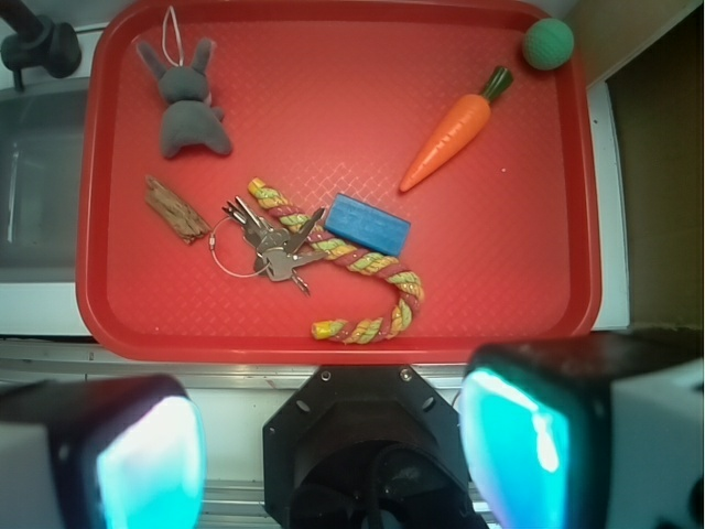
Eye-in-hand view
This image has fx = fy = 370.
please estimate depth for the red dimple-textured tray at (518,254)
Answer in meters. 0.294 m
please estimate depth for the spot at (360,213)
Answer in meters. 0.278 m
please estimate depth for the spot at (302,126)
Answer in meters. 0.299 m
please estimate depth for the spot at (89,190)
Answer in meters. 0.277 m
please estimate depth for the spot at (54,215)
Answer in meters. 0.298 m
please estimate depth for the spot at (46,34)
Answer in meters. 0.266 m
